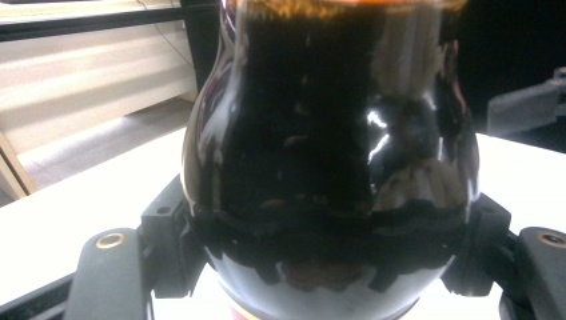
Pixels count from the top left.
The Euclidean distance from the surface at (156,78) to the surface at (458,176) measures 165 cm.
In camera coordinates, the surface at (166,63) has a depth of 152 cm.
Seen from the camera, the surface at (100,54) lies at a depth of 123 cm.
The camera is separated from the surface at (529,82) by 44 cm.
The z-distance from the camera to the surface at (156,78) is 150 cm.
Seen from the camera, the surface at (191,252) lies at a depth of 8 cm.
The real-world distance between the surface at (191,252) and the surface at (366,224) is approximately 5 cm.
